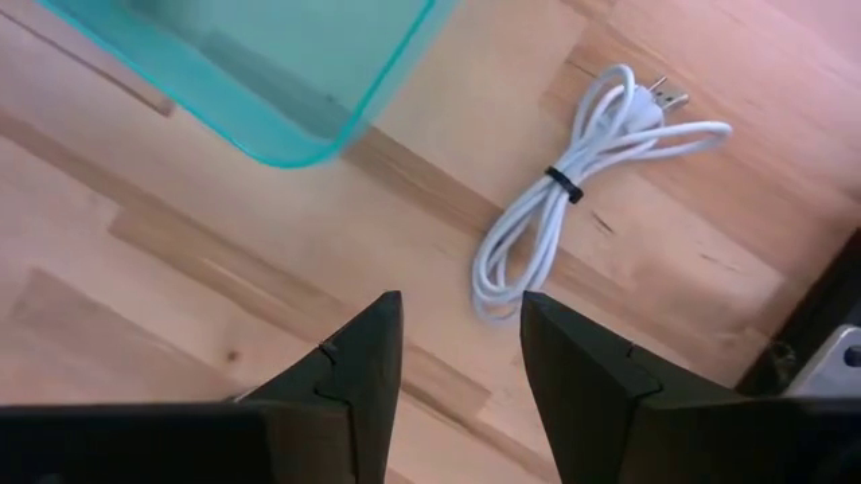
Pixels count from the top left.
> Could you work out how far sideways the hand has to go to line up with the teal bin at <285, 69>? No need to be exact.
Left 7 centimetres
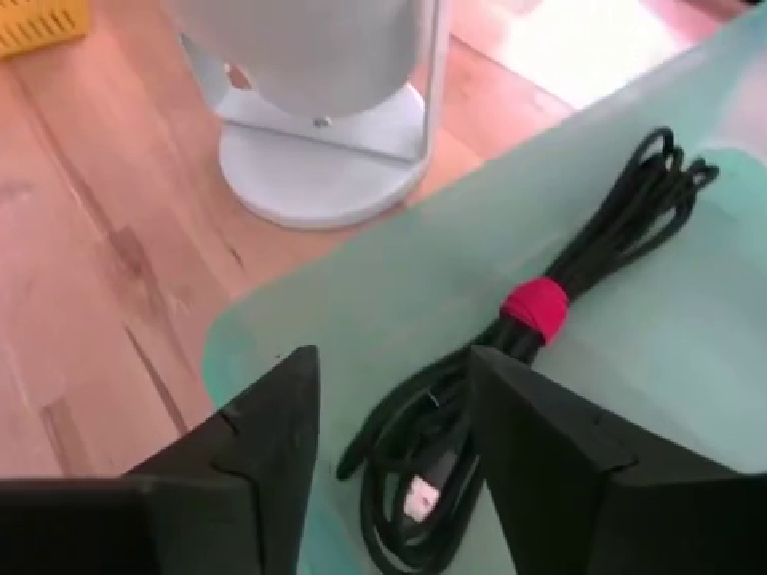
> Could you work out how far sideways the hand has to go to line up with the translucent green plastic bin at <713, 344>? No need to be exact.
Right 12 centimetres
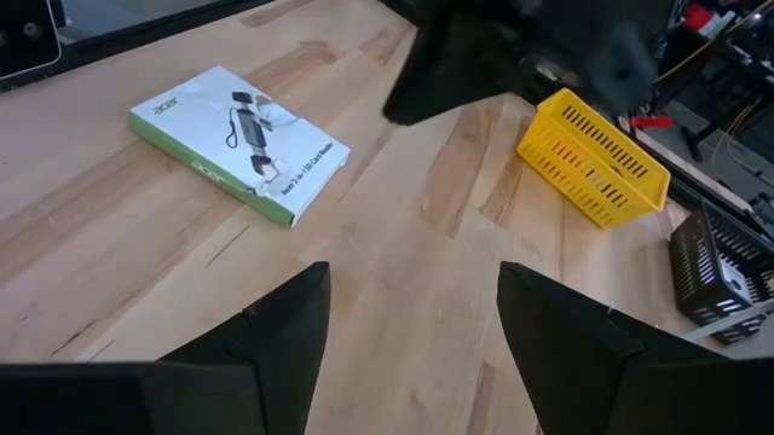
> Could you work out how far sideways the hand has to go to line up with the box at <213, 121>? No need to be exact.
Left 12 centimetres
